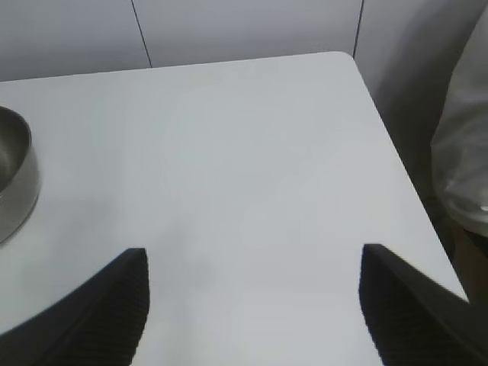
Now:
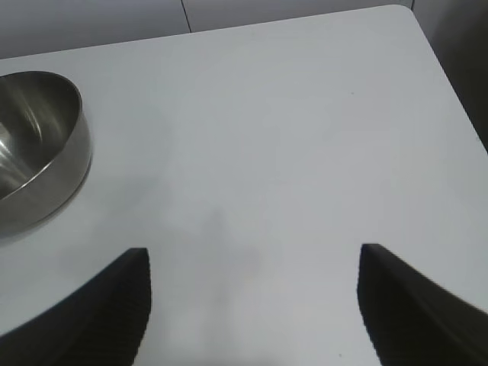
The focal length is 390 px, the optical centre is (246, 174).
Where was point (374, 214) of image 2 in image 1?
[310, 232]
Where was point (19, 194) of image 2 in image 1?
out of view
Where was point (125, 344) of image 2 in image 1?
on the gripper
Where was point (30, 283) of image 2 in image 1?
out of view
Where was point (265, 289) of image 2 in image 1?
[210, 305]
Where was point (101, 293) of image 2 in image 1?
on the gripper
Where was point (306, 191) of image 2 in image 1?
[250, 212]
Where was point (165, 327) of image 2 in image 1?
hidden
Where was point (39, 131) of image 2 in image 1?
out of view
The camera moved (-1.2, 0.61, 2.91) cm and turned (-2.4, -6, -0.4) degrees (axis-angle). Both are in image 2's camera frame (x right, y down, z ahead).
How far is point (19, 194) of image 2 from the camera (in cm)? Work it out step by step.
Match in image 1: out of view, so can't triangulate
Estimated depth ~ 34.1 cm
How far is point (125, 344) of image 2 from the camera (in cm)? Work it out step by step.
Match in image 1: it moves with the camera, so can't triangulate
Estimated depth ~ 10.1 cm
